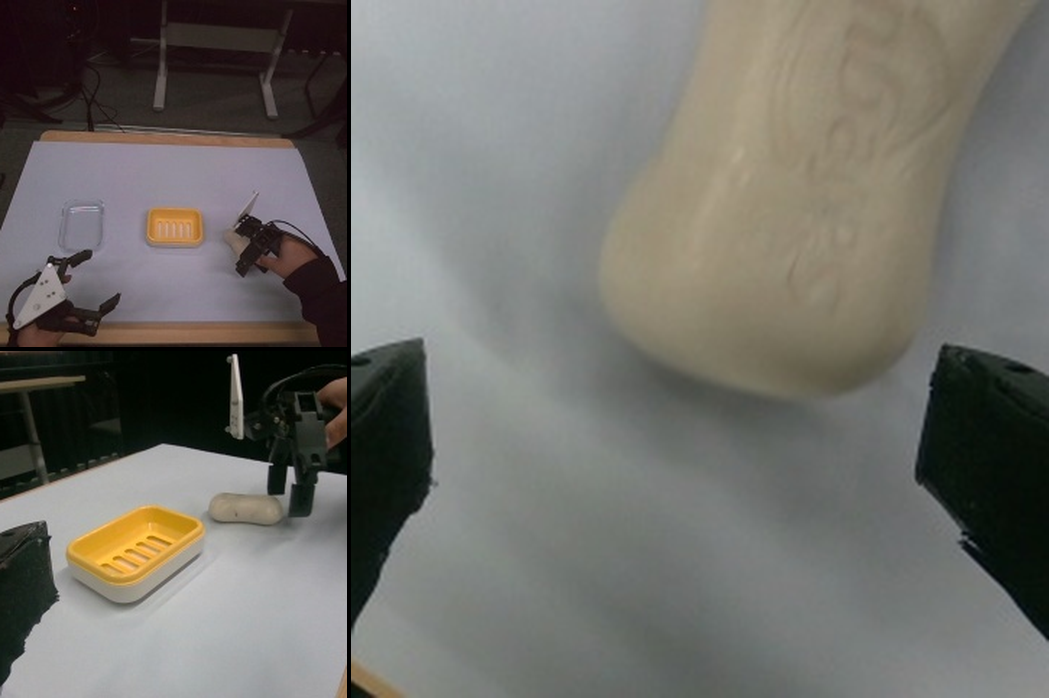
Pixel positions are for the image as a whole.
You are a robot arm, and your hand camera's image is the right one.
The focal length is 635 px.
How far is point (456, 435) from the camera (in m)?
0.139
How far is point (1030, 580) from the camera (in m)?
0.074
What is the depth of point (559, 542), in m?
0.147
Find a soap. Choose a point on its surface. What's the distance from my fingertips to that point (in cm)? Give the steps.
Where the fingertips would meet: at (661, 385), depth ≈ 11.2 cm
Soap: at (803, 187), depth ≈ 8.5 cm
Forward = object depth − fingertip depth = 8.5 − 11.2 = -2.7 cm
Right of the fingertips ≈ 1.7 cm
Down from the fingertips ≈ -2.8 cm
Total distance = √(forward² + right² + down²) = √((-2.7)² + 1.7² + (-2.8)²) = 4.2 cm
